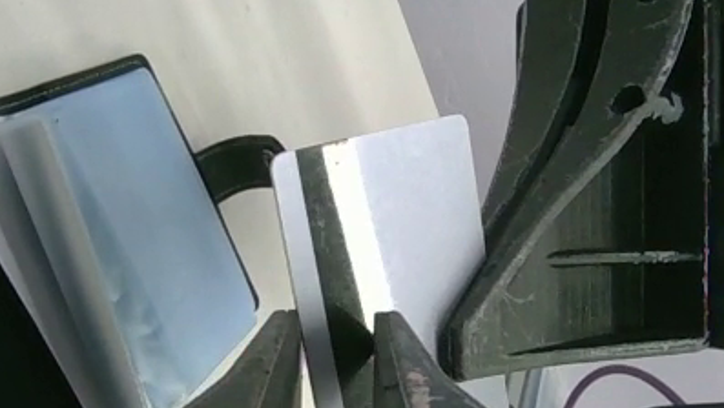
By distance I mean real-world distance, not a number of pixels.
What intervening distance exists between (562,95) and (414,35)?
527mm

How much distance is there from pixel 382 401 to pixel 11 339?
0.333 feet

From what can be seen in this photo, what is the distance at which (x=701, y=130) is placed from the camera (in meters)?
0.202

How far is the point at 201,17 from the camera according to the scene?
1.098 ft

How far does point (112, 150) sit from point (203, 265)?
0.051 m

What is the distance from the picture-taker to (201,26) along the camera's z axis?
0.332 meters

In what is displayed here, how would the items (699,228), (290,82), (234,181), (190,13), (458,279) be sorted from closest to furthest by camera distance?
(458,279)
(699,228)
(234,181)
(190,13)
(290,82)

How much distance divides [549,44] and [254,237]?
15.2 cm

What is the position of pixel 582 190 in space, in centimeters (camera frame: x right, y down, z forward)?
(5.3, -0.3, 19.1)

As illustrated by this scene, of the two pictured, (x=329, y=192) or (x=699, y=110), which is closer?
(x=329, y=192)

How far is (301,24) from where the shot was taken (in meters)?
0.437

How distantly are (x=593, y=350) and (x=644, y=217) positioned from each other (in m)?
0.044

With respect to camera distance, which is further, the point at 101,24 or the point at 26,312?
the point at 101,24

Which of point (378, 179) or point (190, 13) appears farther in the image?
point (190, 13)

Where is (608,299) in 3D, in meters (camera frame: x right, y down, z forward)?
(0.062, 0.024, 0.199)

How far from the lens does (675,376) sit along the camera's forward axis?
750 millimetres

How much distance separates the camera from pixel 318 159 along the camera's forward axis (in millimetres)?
142

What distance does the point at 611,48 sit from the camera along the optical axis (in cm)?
20.6

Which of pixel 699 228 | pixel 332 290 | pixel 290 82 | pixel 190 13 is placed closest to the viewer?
pixel 332 290

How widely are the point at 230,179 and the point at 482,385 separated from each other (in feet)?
0.509

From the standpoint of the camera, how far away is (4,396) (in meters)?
0.163

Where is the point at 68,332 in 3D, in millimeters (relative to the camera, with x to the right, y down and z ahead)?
(-68, 30, 180)

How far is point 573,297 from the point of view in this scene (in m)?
0.188
